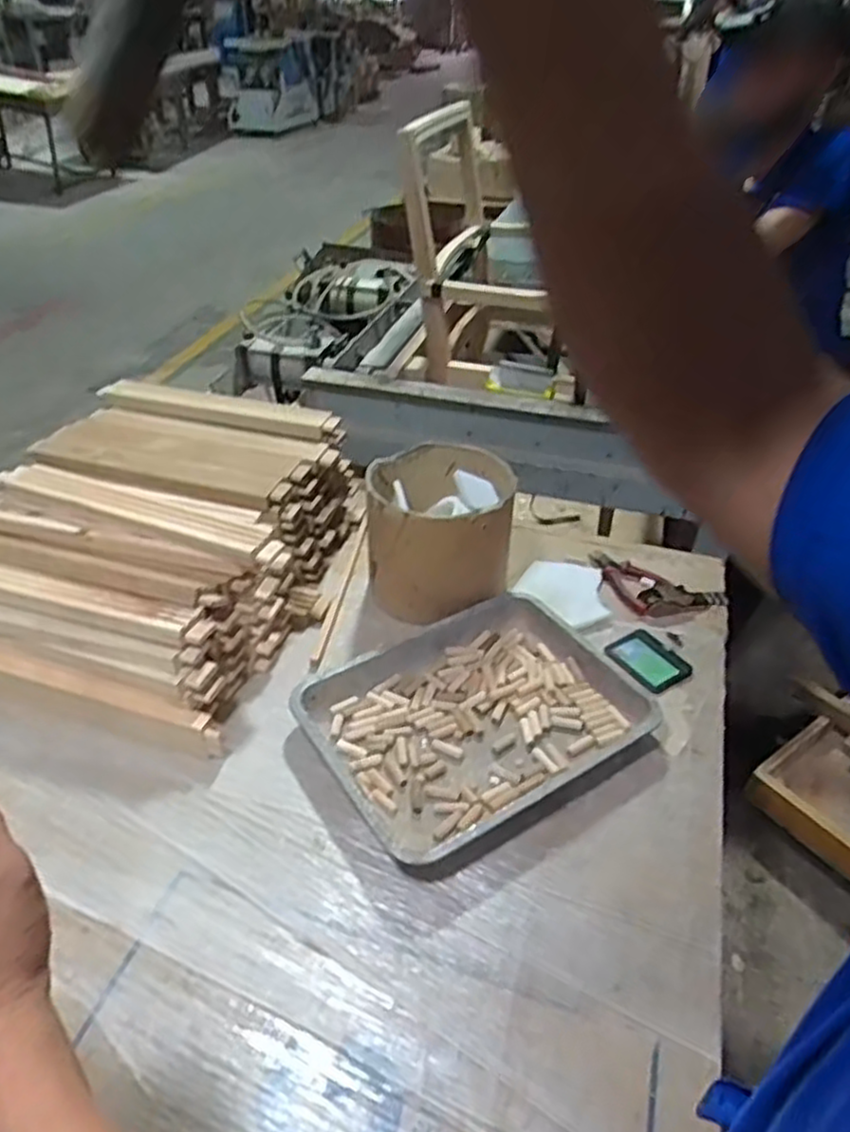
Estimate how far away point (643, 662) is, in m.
1.037
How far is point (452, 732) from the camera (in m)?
0.910
